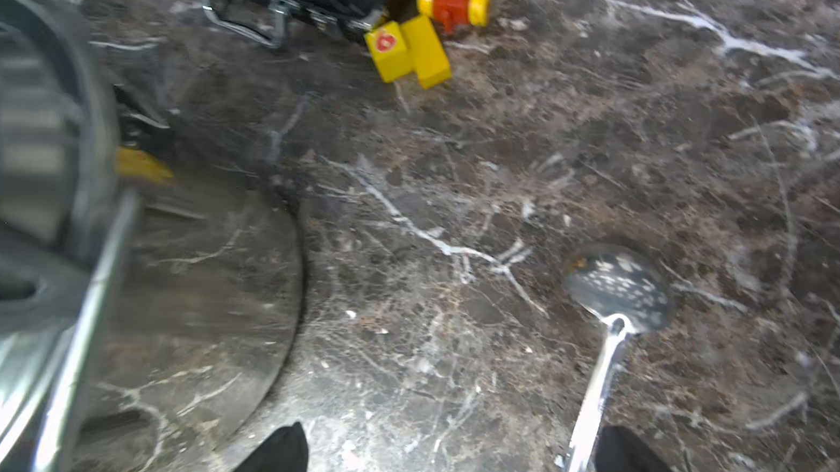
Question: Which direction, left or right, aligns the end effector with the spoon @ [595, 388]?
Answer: right

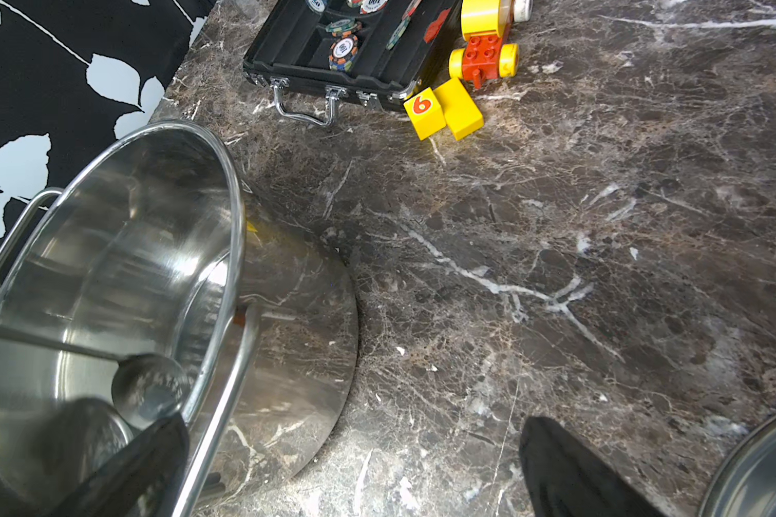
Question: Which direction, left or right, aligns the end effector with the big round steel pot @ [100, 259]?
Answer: left

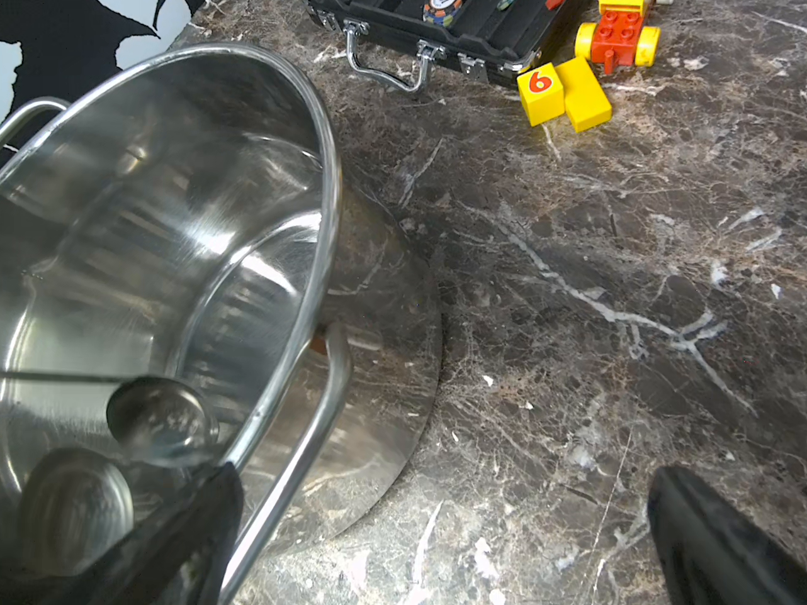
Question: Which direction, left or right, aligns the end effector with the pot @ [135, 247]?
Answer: left

